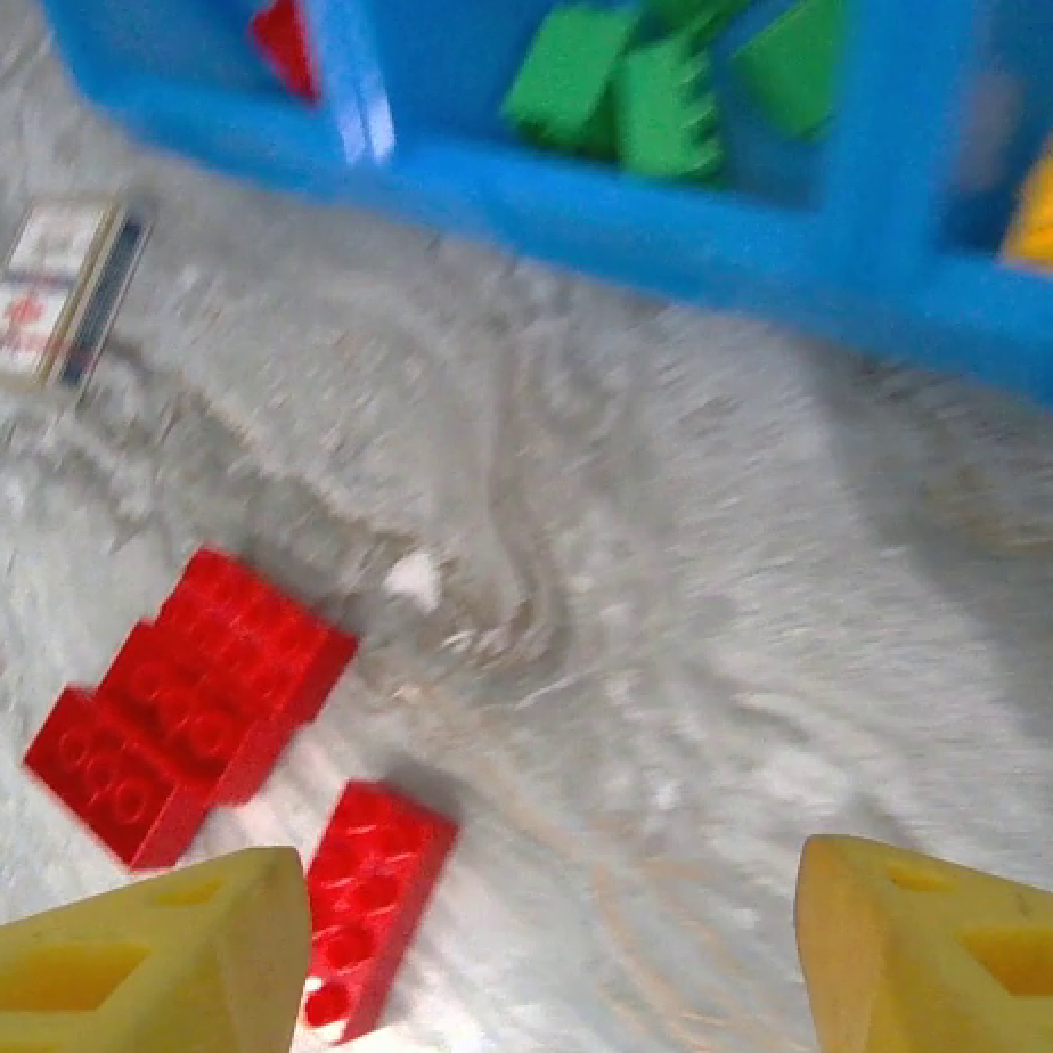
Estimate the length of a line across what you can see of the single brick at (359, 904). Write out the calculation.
Real span ≈ 6.6 cm
Edge pixels: (307, 1027), (405, 797)
Span in the image = sqrt((405 - 307)^2 + (1027 - 797)^2) = 250 px
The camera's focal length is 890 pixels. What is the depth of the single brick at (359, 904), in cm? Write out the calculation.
Depth = focal length * real span / span in the image = 890 * 6.6 / 250 = 23.5 cm
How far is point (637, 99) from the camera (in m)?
0.262
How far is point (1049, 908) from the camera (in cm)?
7.2
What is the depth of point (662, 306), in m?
0.282
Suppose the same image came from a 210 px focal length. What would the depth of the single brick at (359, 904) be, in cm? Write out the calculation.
Depth = focal length * real span / span in the image = 210 * 6.6 / 250 = 5.5 cm
